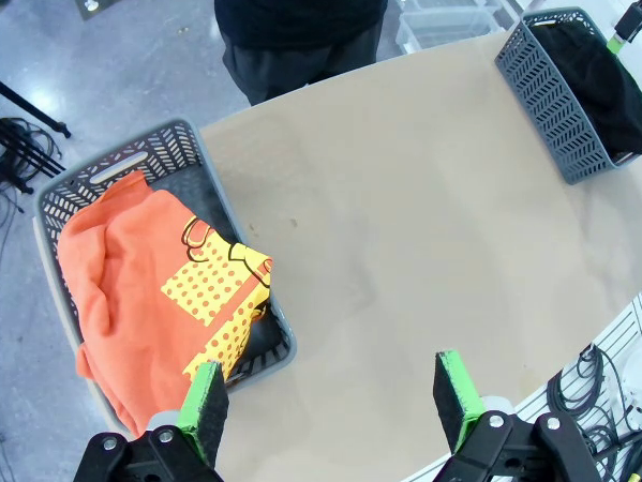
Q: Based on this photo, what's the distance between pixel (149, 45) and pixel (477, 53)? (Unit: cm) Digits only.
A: 149.6
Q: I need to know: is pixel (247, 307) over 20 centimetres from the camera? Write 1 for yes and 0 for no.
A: 1
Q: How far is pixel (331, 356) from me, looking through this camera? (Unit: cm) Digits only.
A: 50.6
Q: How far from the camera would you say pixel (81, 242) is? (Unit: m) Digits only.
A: 0.359
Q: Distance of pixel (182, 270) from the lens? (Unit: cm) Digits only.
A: 37.6
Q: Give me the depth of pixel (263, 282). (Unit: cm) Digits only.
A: 36.8
